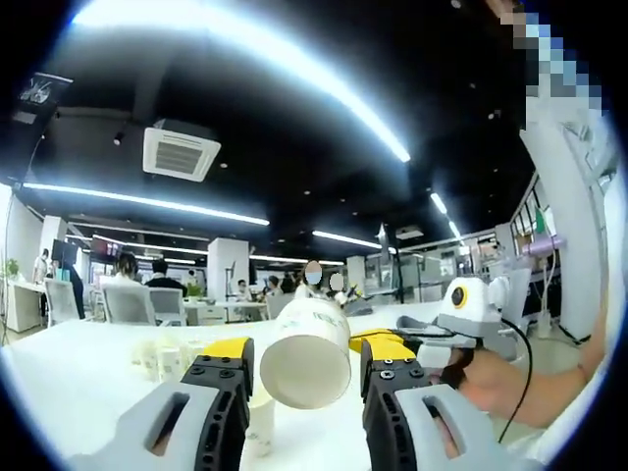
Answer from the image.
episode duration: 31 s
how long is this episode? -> The episode is 31 s long.
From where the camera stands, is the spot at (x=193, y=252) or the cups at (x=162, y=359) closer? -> cups at (x=162, y=359)
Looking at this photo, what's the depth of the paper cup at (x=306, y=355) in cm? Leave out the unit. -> 9.7
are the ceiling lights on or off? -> on
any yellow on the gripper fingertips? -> Yes, the tips have yellow on them.
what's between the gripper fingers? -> a white paper cup
